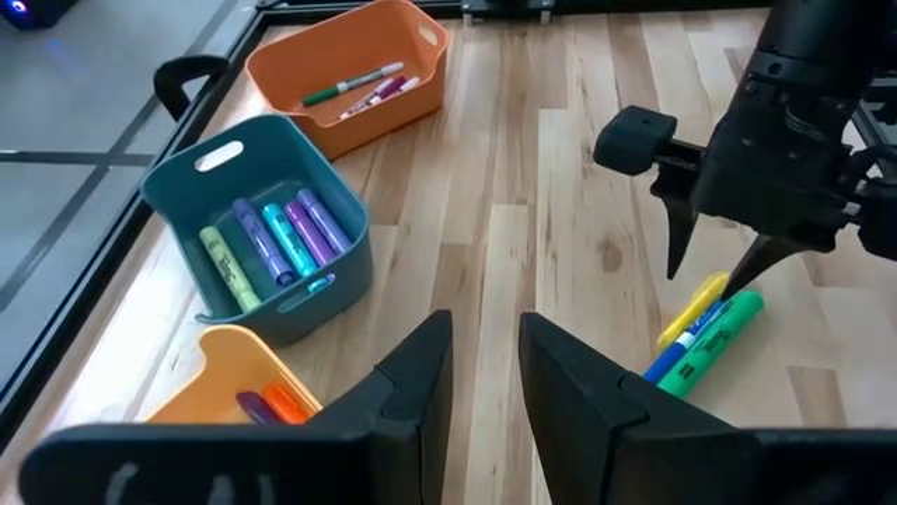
- Which side, left or right, should the arm veer to deliberately nudge the teal bin @ (x=278, y=166)?
[a] right
[b] left
- [b]
- Which direction, right or left, would you tug the teal bin @ (x=278, y=166) to get it farther from the middle of the image?
[a] left
[b] right
- [a]
